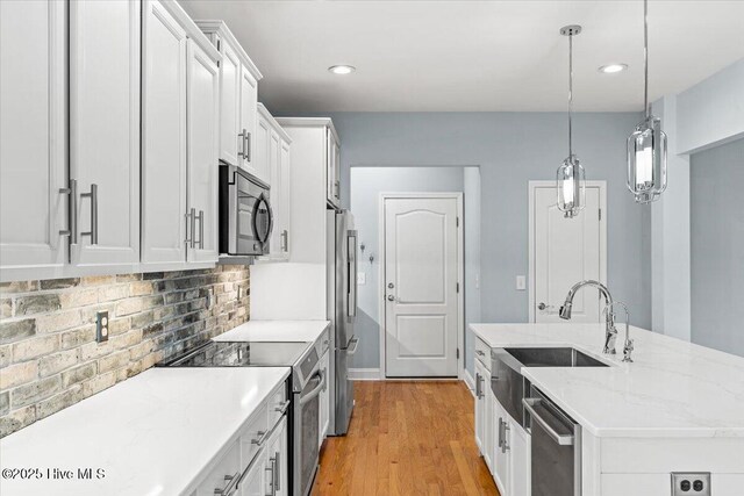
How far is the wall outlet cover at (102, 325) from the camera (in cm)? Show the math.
Endpoints: (102, 311), (102, 342)
Physical size ≈ 11.1 cm
Size in the image = 342 − 311 = 31 px
Focal length ≈ 570 px
Distance = focal length × physical size ÷ size in the image = 570 × 11.1 ÷ 31 = 204.1 cm
